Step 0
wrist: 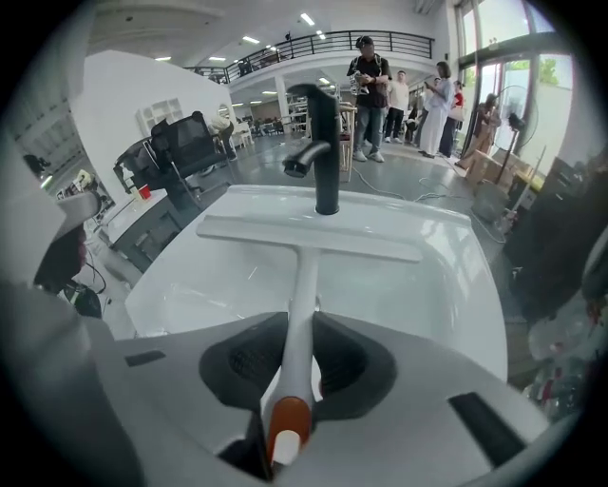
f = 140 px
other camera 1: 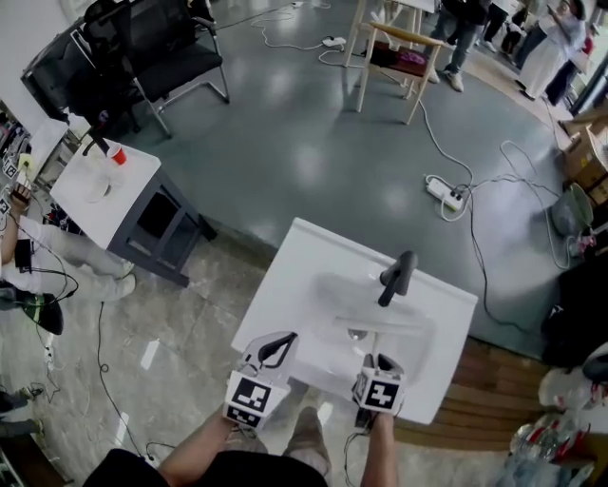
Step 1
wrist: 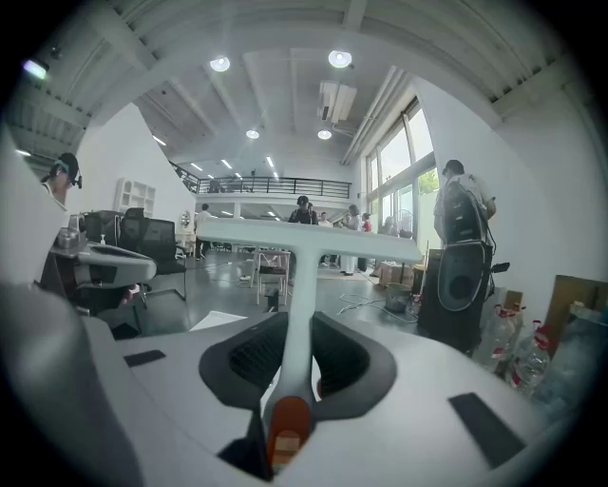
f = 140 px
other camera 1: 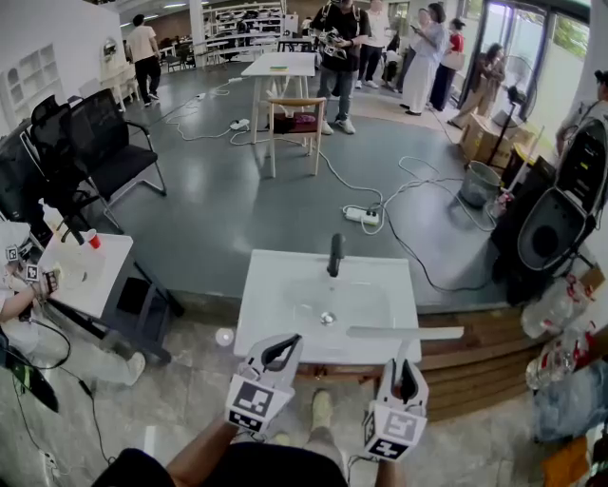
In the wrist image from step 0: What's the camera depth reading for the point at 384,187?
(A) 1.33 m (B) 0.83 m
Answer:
A
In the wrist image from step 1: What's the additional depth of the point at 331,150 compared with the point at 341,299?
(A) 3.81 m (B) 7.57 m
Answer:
A
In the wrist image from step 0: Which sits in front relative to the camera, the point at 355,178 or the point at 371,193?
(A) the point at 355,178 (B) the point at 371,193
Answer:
B
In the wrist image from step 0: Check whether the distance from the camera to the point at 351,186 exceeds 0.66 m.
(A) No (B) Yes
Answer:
B
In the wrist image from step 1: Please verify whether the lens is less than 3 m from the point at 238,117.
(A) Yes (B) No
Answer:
B
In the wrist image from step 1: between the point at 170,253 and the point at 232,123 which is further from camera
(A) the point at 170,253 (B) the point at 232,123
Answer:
B
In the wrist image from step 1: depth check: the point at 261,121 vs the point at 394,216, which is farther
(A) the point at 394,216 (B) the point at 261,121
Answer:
B
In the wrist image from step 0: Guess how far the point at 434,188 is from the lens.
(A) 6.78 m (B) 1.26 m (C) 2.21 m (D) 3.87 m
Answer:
B
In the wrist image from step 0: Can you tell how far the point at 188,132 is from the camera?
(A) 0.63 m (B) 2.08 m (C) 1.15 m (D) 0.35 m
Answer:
C
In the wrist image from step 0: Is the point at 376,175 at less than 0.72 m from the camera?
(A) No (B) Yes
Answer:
A
